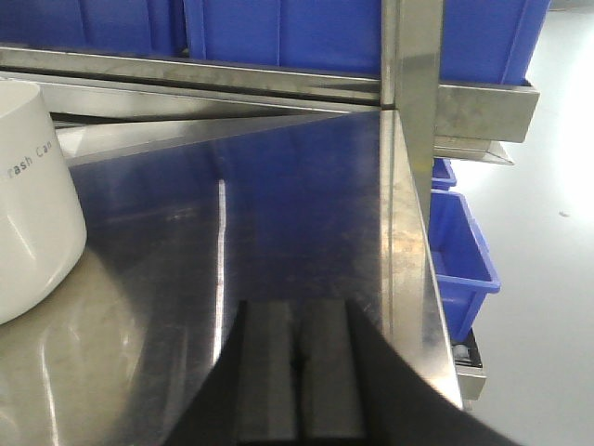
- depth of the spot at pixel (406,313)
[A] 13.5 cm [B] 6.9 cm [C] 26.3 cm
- [C] 26.3 cm
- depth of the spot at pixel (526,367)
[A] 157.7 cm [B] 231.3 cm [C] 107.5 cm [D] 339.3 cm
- [C] 107.5 cm
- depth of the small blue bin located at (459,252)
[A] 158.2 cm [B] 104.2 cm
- [B] 104.2 cm
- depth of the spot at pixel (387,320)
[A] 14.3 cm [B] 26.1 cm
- [B] 26.1 cm
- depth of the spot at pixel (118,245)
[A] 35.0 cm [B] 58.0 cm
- [A] 35.0 cm
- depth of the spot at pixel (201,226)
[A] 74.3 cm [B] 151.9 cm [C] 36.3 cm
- [C] 36.3 cm
